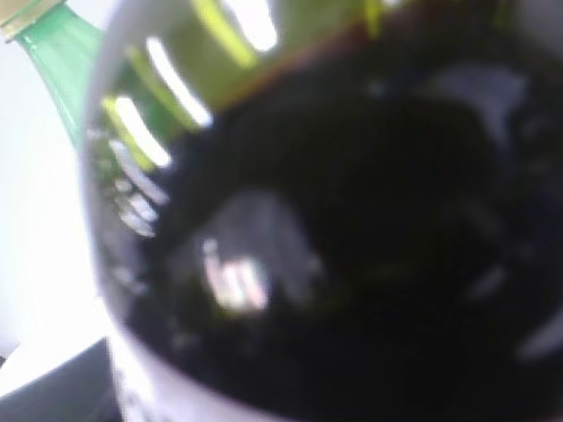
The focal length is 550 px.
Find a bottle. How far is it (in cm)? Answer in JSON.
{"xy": [33, 15], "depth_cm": 22.3}
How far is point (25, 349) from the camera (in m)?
0.498
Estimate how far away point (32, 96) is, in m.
0.408
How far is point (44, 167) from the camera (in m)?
0.434
